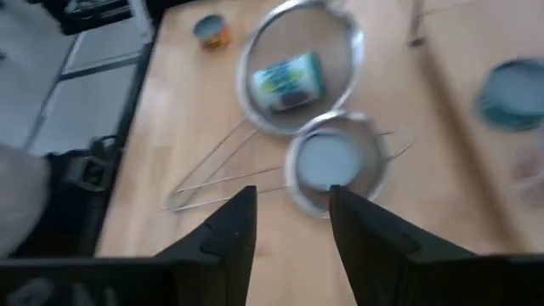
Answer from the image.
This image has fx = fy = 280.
- Need depth of the point at (223, 192) from the camera.
- Around 367 mm.
- From the camera's point of view, which is nearer: the point at (143, 149) or the point at (433, 109)?
- The point at (433, 109).
- i need the depth for the point at (336, 258)
- Around 293 mm.
- Distance from the point at (336, 258) to the point at (501, 167)?
- Around 178 mm.
